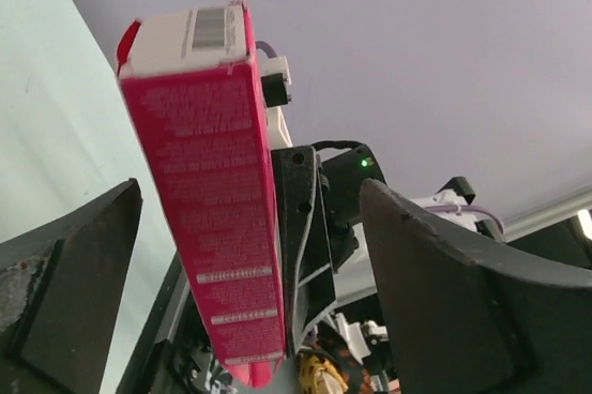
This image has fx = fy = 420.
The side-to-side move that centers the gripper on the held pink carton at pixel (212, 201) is eleven millimetres to the left.
